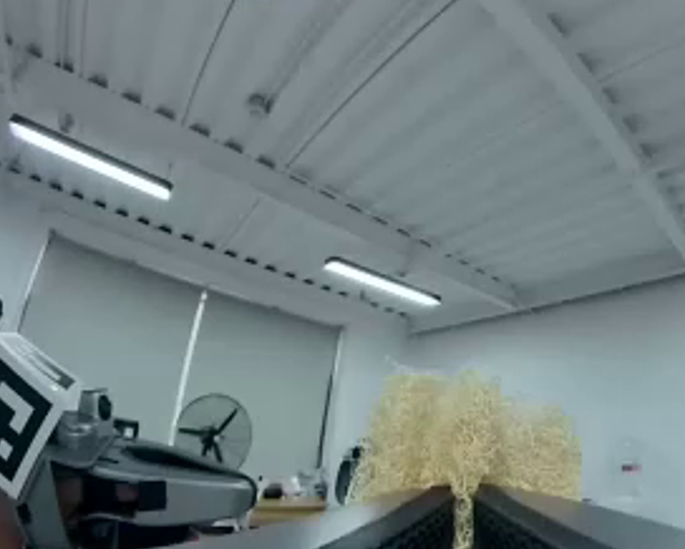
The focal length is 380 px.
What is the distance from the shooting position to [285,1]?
4.853 ft

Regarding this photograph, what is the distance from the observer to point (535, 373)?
10.679 feet

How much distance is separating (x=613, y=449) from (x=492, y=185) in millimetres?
2352

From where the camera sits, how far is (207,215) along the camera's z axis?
3.413m

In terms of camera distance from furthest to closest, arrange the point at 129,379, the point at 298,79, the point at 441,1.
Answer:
the point at 129,379 → the point at 298,79 → the point at 441,1

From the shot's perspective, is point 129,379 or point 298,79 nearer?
point 298,79

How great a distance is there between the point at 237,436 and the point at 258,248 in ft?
5.651

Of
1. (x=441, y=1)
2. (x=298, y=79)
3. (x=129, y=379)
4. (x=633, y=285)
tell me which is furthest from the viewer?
(x=129, y=379)

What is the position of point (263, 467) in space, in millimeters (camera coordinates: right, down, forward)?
(-918, 1977, 3898)

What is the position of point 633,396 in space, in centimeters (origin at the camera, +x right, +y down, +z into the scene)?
(228.1, 100.9, 236.1)

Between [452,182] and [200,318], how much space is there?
290.7 centimetres

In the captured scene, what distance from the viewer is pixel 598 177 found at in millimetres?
1889

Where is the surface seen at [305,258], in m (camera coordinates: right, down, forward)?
(-0.356, -0.158, 3.845)

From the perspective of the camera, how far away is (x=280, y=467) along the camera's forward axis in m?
3.987

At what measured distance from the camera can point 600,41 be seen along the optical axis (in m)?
1.191

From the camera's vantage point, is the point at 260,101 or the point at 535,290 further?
the point at 535,290

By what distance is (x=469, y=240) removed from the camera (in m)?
2.920

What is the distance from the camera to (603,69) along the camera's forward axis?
4.260 ft

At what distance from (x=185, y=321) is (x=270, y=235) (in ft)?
4.270

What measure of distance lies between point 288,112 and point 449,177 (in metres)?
1.012

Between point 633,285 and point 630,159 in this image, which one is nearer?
point 630,159

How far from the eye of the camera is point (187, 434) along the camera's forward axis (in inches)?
124.23

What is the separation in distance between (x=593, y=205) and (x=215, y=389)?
12.464ft
